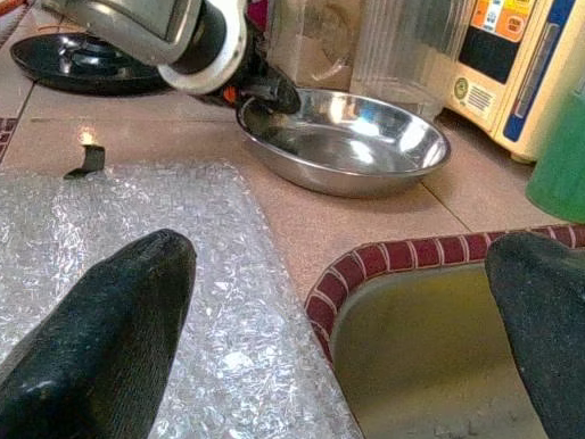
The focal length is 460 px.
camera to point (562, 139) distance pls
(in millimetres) Maybe 317 millimetres.
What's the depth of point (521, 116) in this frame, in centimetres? Roughly 35.9 centimetres from the viewpoint.
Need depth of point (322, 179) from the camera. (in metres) It's 0.302 metres away.
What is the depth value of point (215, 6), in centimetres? 28.6 centimetres, roughly.
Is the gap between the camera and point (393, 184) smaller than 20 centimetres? No
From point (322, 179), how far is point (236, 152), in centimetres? Approximately 8.2 centimetres.
